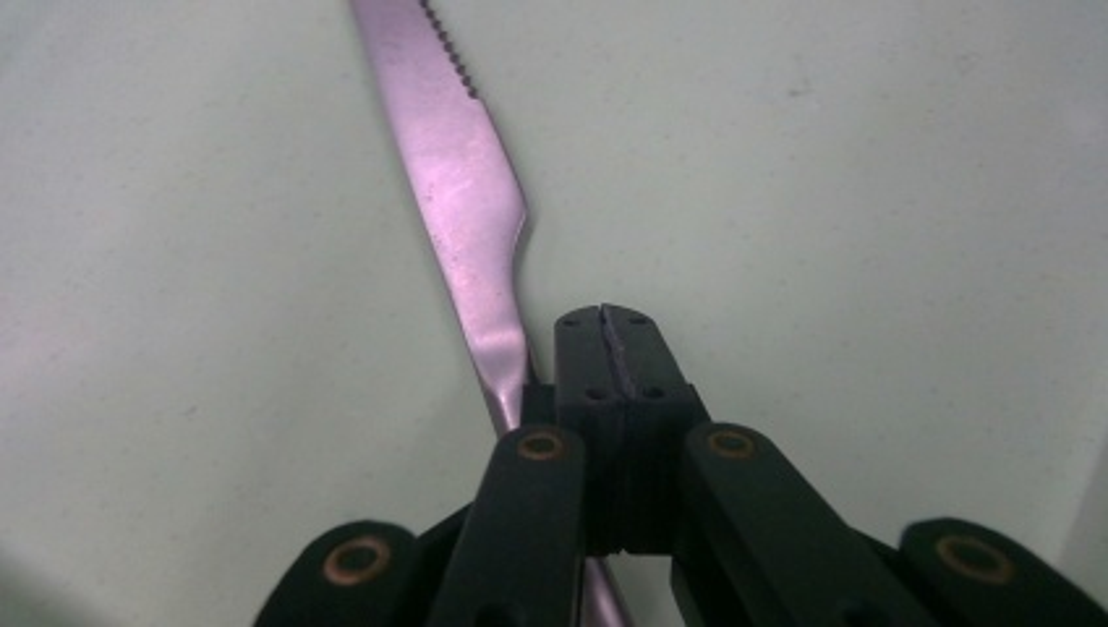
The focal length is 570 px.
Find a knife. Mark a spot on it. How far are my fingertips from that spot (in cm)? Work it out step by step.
Where the fingertips would meet: at (602, 351), depth ≈ 11.4 cm
Knife: at (466, 189), depth ≈ 12.2 cm
Forward = object depth - fingertip depth = 12.2 - 11.4 = 0.8 cm
Right of the fingertips ≈ -2.8 cm
Down from the fingertips ≈ -3.4 cm
Straight-line distance = √(forward² + right² + down²) = √(0.8² + (-2.8)² + (-3.4)²) = 4.5 cm
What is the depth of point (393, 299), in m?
0.12
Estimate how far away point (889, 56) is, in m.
0.13
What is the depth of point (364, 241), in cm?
12.1
